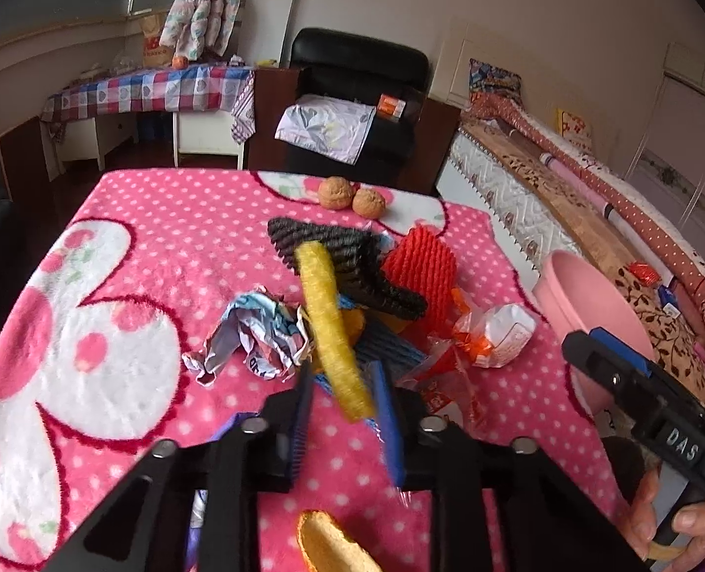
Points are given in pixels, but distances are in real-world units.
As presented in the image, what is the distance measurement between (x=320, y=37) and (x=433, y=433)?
192.1 cm

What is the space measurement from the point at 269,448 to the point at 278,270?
18.8 cm

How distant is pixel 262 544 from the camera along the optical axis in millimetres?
104

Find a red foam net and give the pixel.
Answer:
[422, 264]

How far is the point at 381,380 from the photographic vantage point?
0.330 ft

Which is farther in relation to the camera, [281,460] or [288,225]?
[288,225]

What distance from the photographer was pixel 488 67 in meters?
1.37

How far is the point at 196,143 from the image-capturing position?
1.24 metres

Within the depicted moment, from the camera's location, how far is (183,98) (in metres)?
1.01

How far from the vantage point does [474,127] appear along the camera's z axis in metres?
1.16

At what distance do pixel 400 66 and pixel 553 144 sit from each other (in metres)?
0.99

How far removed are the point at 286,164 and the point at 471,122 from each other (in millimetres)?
917

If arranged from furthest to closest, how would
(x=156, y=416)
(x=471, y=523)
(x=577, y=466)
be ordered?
1. (x=577, y=466)
2. (x=156, y=416)
3. (x=471, y=523)

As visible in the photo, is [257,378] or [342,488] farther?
[257,378]

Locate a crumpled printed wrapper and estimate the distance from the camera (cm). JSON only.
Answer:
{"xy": [250, 338], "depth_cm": 14.0}

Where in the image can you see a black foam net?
(348, 264)

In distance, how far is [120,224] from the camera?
0.23 m

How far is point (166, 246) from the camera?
0.762 feet

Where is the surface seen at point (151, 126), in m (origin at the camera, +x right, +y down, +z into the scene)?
(-1.295, -1.050, 1.443)

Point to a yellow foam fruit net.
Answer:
(330, 322)

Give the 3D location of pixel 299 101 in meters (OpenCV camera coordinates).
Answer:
(-0.236, -0.842, 1.180)

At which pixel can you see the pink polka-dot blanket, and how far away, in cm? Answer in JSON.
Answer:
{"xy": [176, 215], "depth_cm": 26.4}
